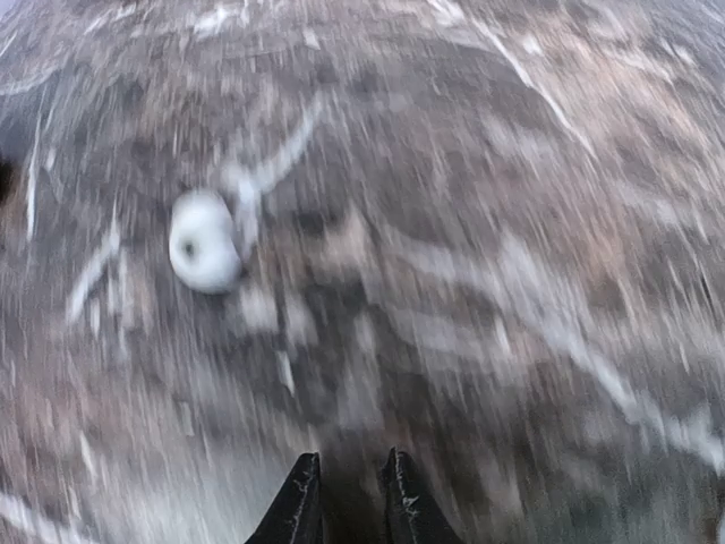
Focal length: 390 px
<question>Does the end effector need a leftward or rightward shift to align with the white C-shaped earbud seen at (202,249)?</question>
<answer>left</answer>
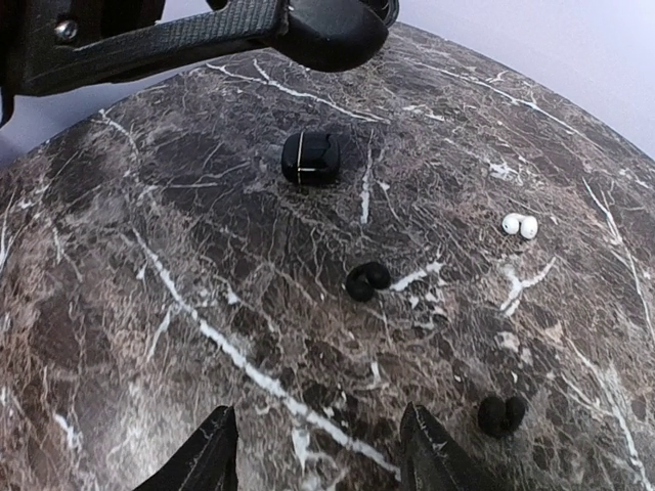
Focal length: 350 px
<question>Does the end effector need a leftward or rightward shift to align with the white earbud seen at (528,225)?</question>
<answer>right</answer>
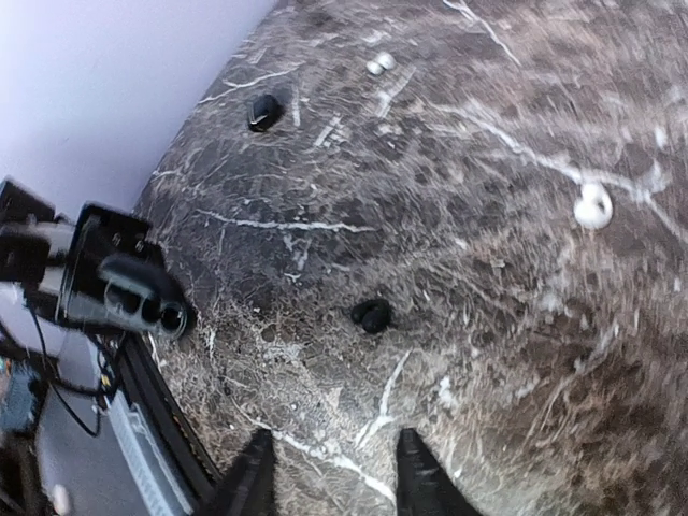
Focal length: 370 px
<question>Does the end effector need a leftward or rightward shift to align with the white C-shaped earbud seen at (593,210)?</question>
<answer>right</answer>
